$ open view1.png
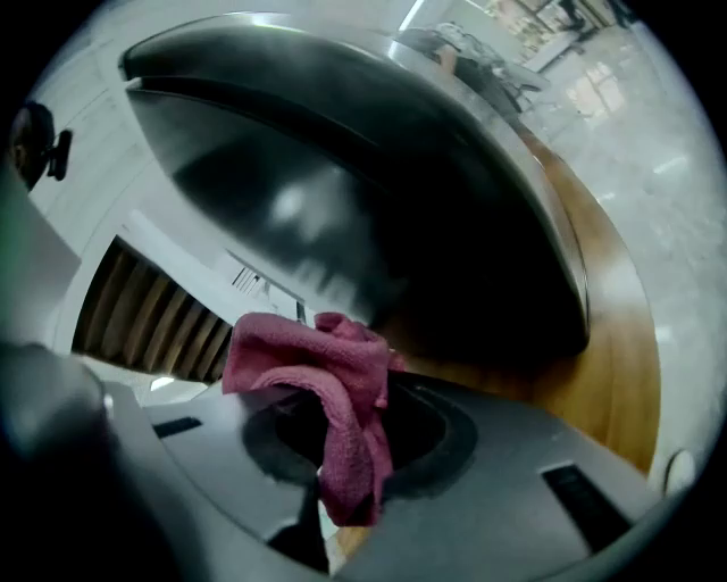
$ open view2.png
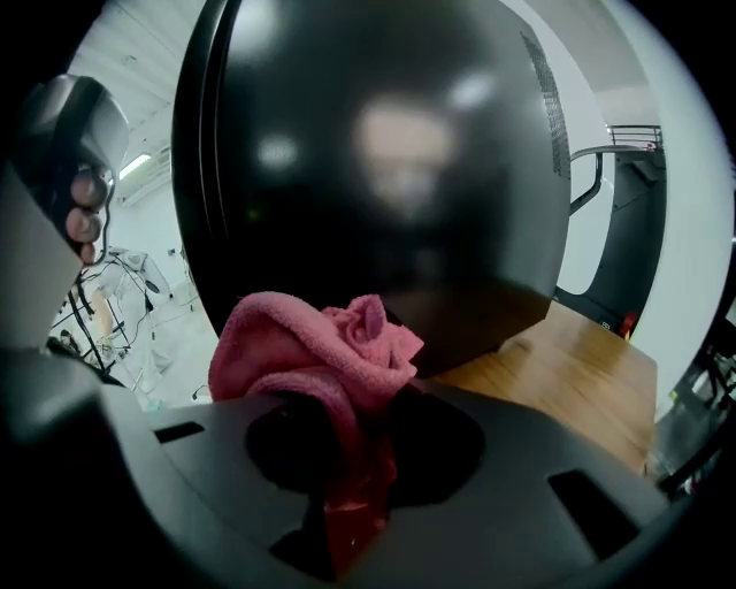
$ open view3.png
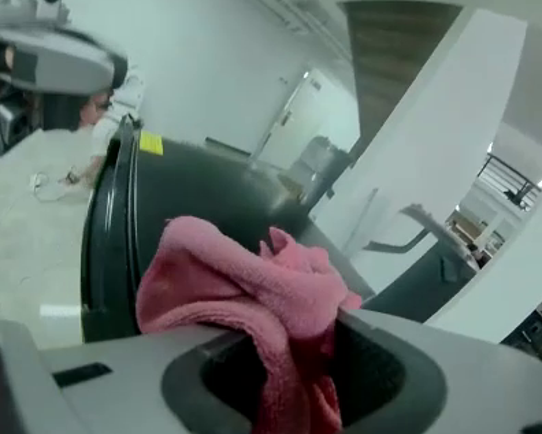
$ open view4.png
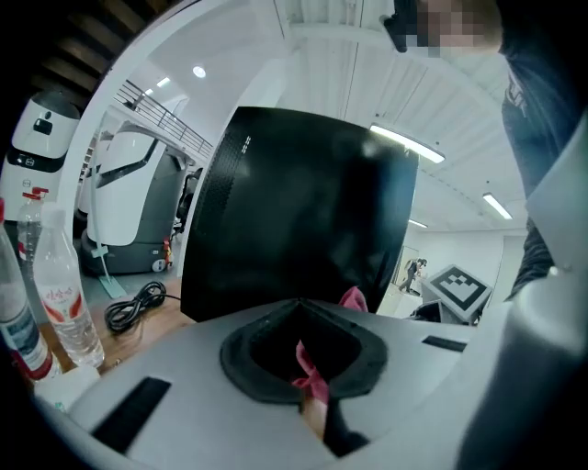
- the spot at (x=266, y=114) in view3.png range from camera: 3.50 m.
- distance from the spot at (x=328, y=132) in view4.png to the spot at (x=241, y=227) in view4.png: 0.23 m.
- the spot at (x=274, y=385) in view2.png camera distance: 0.07 m.
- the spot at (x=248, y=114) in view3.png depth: 3.37 m.
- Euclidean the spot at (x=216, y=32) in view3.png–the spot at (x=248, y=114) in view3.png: 1.40 m.
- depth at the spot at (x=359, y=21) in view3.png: 1.56 m.
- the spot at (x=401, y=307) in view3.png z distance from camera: 1.06 m.
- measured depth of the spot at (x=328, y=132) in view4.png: 0.22 m.
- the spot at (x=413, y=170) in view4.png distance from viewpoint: 0.20 m.
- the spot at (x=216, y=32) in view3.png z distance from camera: 2.32 m.
